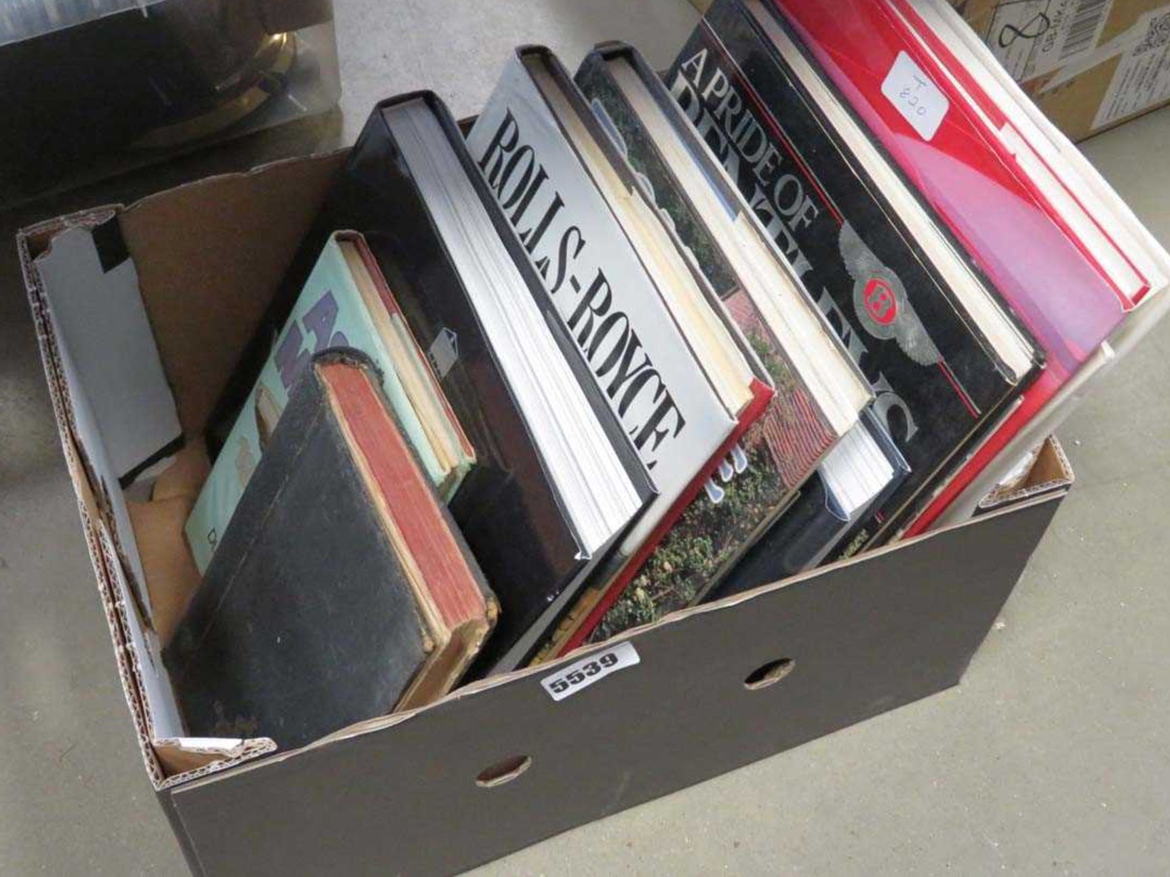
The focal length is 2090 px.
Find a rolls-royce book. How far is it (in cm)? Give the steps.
Pixel: (621, 289)
Edge pixels: (511, 59), (711, 476)
Size in the image = sqrt((711 - 511)^2 + (476 - 59)^2) = 462 px
Actual size ≈ 24.0 cm
Depth = focal length * actual size / size in the image = 2090 * 24.0 / 462 = 108.6 cm
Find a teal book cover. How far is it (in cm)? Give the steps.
Pixel: (286, 363)
Edge pixels: (195, 558), (380, 277)
Size in the image = sqrt((380 - 195)^2 + (558 - 277)^2) = 336 px
Actual size ≈ 19.7 cm
Depth = focal length * actual size / size in the image = 2090 * 19.7 / 336 = 122.5 cm
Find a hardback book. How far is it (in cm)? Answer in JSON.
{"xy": [981, 182], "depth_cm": 107.3}
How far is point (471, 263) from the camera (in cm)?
112.8
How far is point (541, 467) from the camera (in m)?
1.07
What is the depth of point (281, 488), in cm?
112.7
